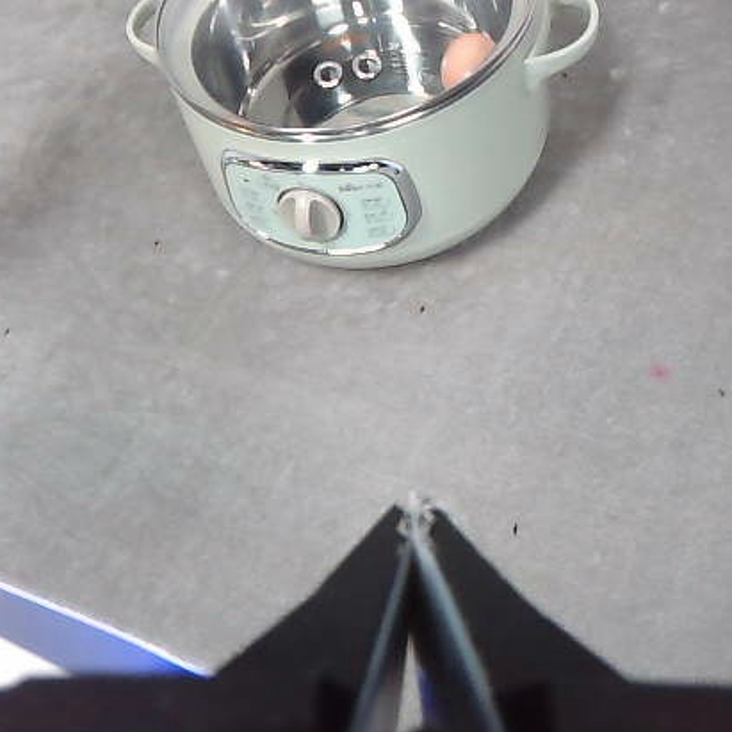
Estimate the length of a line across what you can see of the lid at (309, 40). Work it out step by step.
True size ≈ 22.4 cm
Edge pixels: (157, 40), (517, 40)
Apparent size = 517 - 157 = 360 px
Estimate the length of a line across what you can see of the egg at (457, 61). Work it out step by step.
True size ≈ 4.3 cm
Edge pixels: (441, 78), (486, 34)
Apparent size = sqrt((486 - 441)^2 + (78 - 34)^2) = 63 px
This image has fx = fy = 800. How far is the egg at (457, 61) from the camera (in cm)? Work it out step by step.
Depth = focal length * true size / apparent size = 800 * 4.3 / 63 = 54.6 cm
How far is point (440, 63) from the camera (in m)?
0.575
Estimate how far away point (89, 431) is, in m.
0.525
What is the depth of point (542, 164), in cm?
58.1
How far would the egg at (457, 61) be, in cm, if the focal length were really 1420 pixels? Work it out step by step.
Depth = focal length * true size / apparent size = 1420 * 4.3 / 63 = 96.9 cm
